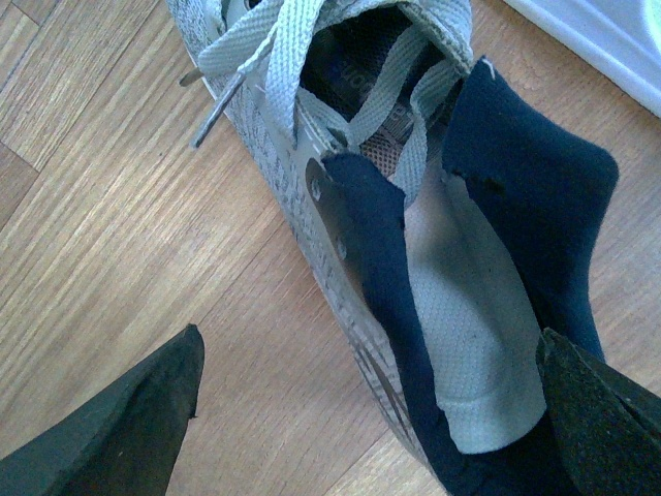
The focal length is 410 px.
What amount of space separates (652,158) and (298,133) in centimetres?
16.7

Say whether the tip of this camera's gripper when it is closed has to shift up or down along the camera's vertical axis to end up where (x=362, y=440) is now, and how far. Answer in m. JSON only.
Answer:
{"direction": "down", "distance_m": 0.068}

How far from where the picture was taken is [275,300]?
18.9 centimetres

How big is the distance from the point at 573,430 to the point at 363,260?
0.183 feet

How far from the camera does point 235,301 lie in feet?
0.621

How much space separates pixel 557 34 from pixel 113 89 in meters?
0.185

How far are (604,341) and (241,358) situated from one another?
167 mm

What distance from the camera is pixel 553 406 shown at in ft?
0.296

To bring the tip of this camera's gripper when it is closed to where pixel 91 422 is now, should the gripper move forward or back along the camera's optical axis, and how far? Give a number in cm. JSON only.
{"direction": "back", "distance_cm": 3.5}

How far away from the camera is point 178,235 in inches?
7.31

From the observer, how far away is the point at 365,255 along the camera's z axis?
0.273 feet

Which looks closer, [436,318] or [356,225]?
[356,225]

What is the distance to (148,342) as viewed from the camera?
0.633ft

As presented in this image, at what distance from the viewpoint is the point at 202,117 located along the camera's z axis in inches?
6.99

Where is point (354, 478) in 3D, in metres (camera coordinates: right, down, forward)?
(0.012, 0.109, 0.199)

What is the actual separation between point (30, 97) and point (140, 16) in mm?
61

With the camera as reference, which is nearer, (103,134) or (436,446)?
(436,446)

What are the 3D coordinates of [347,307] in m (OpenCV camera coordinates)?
(0.005, 0.014, 0.111)

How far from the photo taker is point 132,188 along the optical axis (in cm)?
18.3

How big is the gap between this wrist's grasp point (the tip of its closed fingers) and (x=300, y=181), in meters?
0.043

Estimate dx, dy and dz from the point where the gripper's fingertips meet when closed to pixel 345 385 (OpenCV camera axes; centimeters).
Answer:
(-0.2, 4.1, 9.1)

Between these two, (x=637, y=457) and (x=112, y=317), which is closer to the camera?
(x=637, y=457)

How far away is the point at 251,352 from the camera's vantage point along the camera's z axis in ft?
0.632

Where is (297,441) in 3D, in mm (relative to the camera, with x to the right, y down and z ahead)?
(-15, 90, 197)

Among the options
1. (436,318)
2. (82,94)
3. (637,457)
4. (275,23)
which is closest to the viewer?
(637,457)

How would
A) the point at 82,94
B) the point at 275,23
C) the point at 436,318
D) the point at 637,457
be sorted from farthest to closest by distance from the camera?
the point at 82,94 → the point at 436,318 → the point at 275,23 → the point at 637,457

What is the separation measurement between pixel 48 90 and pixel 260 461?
195mm
